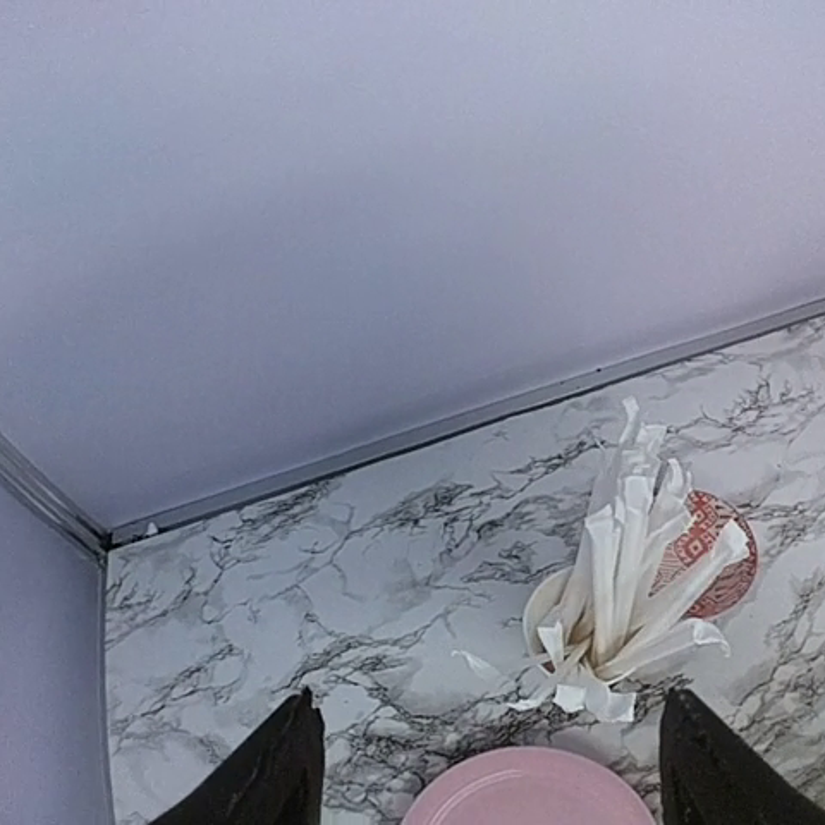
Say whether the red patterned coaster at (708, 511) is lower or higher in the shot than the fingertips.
The red patterned coaster at (708, 511) is higher in the shot.
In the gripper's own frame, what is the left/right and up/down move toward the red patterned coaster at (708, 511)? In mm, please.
The in-plane displacement from the gripper axis to the red patterned coaster at (708, 511) amounts to 191 mm right and 178 mm down.
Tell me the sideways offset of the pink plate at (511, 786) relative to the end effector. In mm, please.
18 mm right to line up with the pink plate at (511, 786).
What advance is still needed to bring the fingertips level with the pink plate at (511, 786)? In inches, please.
About 6.8 in along the axis.
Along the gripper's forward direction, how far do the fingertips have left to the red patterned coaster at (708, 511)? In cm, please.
The red patterned coaster at (708, 511) is 33.7 cm ahead.
